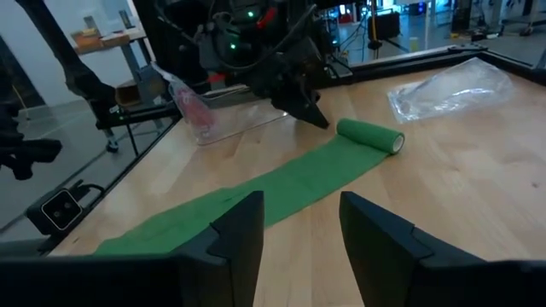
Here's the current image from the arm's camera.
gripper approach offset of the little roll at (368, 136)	27.8 centimetres
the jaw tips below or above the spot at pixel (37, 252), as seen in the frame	Above
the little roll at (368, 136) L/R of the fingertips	Right
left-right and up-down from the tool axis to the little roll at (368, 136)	Right: 11.9 centimetres; down: 5.6 centimetres
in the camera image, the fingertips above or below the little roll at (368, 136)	Below
